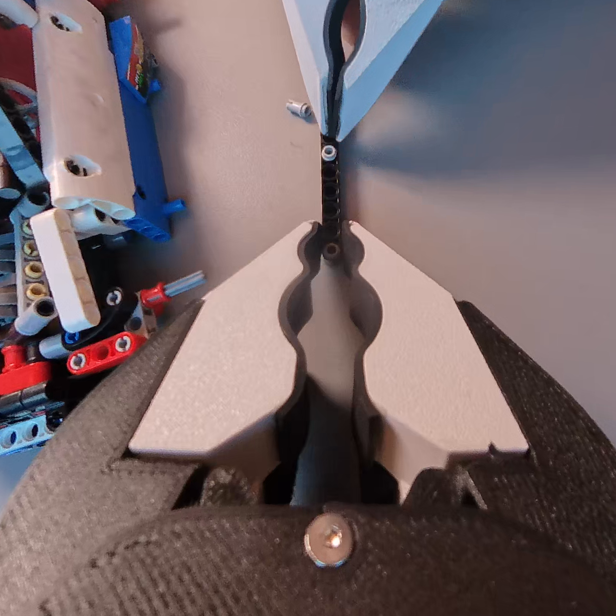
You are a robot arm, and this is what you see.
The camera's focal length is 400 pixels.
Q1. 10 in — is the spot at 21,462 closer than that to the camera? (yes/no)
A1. Yes.

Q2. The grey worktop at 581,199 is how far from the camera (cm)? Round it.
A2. 13 cm.

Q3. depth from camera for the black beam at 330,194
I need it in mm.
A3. 152 mm.

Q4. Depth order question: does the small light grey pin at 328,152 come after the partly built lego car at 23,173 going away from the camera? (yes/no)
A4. Yes.

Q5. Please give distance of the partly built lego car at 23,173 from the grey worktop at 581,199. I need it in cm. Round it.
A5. 19 cm.

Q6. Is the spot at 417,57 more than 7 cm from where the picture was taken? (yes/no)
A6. Yes.

